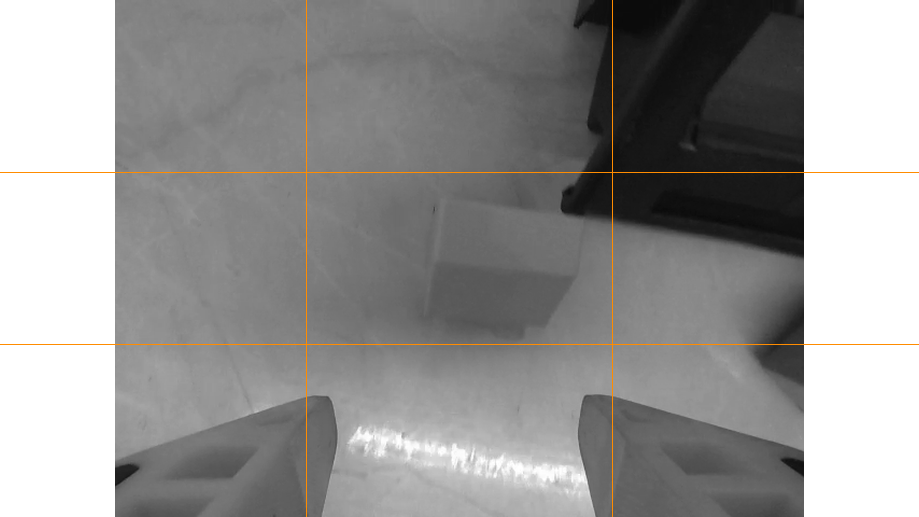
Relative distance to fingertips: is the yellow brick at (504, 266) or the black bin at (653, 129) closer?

That's the yellow brick.

